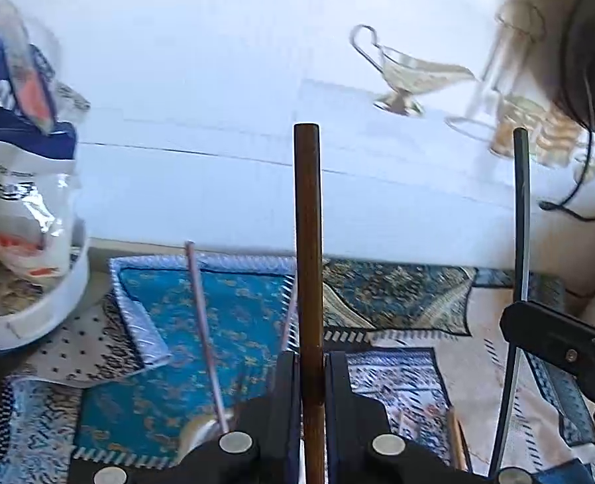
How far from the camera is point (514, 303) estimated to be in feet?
0.497

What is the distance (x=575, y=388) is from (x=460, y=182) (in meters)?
0.361

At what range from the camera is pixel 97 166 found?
0.394m

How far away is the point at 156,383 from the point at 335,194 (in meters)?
0.275

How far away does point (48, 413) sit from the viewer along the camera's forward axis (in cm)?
31.5

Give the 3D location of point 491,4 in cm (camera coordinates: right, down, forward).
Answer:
(18.1, -22.9, 30.8)

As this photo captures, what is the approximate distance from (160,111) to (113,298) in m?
0.216

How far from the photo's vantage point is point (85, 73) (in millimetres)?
330

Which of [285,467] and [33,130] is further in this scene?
[33,130]

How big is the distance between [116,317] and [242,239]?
6.76 inches

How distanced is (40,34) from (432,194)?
0.433 metres

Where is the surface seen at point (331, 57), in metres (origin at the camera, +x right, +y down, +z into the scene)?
(0.030, -0.169, 0.345)

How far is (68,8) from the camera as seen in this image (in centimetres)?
28.6

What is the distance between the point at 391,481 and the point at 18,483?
36.5 cm

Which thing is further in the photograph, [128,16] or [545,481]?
[545,481]

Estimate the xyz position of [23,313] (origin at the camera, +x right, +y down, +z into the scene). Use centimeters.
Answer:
(-23.1, 5.6, 28.2)

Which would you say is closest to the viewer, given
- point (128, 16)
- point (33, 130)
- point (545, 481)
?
point (33, 130)

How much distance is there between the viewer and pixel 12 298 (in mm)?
319

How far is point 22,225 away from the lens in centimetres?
28.8

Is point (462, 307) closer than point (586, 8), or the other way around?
point (586, 8)

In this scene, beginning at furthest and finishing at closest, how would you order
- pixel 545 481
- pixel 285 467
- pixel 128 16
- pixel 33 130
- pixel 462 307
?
pixel 462 307 > pixel 545 481 > pixel 128 16 > pixel 33 130 > pixel 285 467

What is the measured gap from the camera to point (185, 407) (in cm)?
36.2

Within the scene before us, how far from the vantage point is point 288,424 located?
0.275 feet
